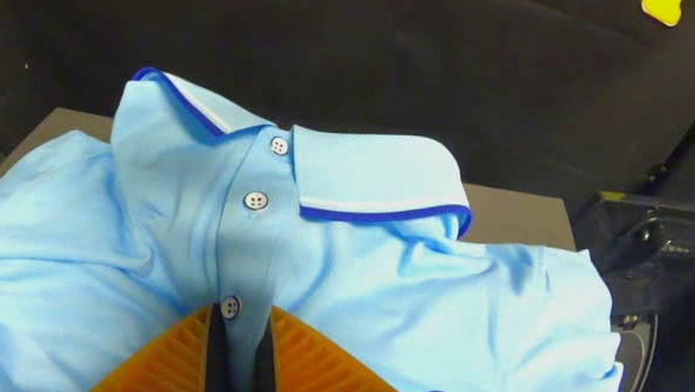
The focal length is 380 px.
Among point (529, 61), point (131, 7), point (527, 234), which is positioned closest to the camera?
point (527, 234)

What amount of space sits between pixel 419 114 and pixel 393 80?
106mm

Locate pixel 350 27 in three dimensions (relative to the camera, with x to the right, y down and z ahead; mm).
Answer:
(18, -313, 577)

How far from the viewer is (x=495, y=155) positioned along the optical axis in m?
0.83

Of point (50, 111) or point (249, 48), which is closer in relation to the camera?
point (249, 48)

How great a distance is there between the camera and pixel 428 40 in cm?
60.1

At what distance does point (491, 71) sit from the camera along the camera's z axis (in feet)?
2.13

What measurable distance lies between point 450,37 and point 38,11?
780mm

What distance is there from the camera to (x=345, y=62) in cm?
63.5

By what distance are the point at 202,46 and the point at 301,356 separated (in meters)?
0.64

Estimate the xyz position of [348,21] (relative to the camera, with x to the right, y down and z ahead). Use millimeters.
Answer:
(15, -321, 569)

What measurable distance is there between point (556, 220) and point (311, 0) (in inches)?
20.24

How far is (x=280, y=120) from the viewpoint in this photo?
74.1 centimetres

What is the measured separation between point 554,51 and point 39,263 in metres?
0.80

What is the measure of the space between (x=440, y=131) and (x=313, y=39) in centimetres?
34.1

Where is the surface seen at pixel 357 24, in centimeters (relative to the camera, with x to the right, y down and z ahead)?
(3.0, -31.8, 57.3)

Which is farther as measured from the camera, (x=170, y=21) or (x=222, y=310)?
(x=170, y=21)

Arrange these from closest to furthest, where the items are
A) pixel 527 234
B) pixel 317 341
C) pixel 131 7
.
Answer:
pixel 317 341 → pixel 527 234 → pixel 131 7

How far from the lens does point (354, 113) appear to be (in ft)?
2.40

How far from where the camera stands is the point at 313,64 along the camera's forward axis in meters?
0.64

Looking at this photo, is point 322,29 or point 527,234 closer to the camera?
point 527,234

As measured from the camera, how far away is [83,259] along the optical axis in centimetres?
14.8

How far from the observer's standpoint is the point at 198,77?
0.64m
